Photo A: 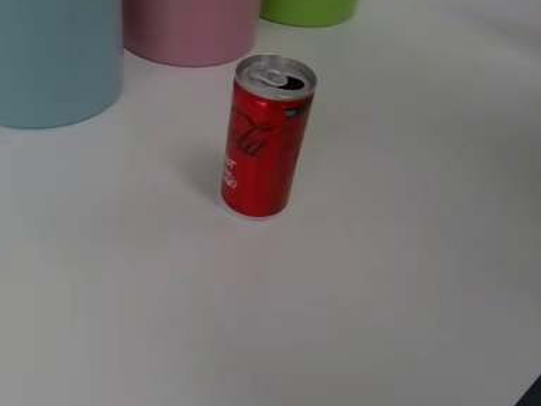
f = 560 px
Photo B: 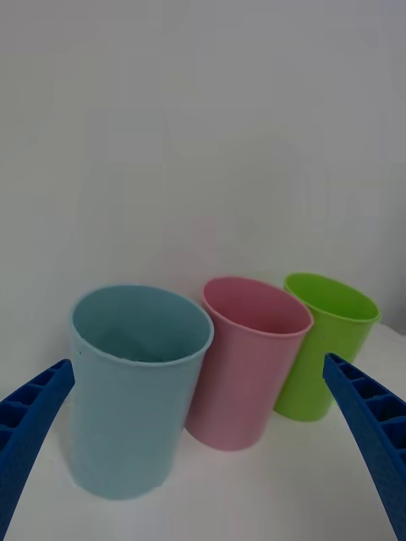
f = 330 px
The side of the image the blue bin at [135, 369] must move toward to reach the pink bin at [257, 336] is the right.
